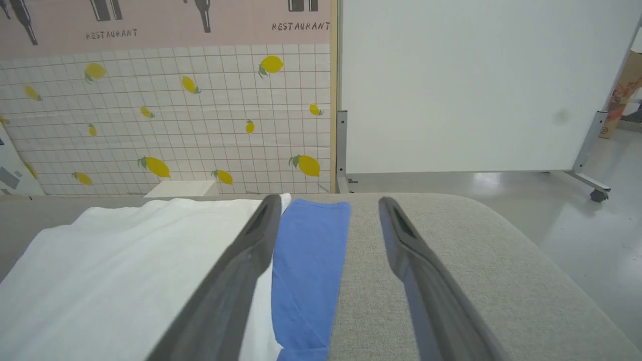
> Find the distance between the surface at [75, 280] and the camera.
10.8 inches.
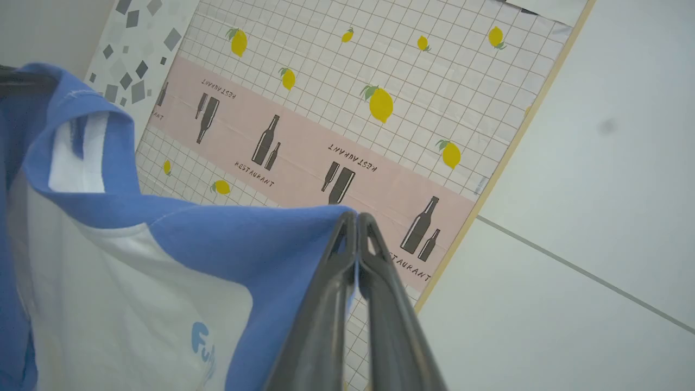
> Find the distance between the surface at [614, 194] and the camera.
30.6 inches.
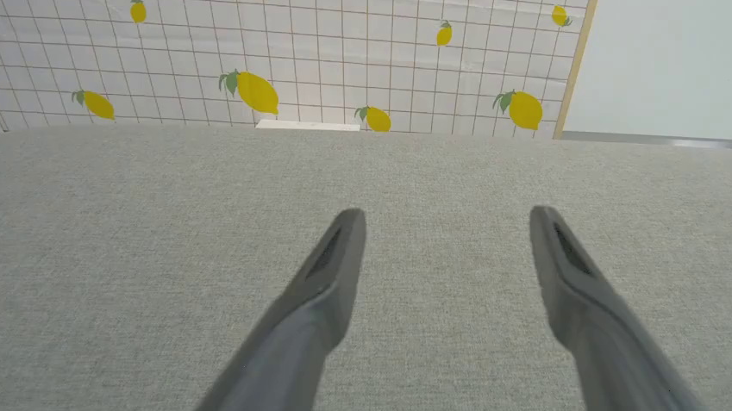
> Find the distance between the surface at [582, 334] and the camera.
3.0 inches.
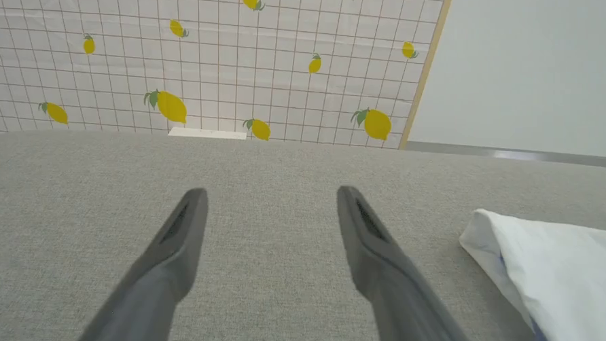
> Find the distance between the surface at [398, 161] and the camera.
17.3 inches.
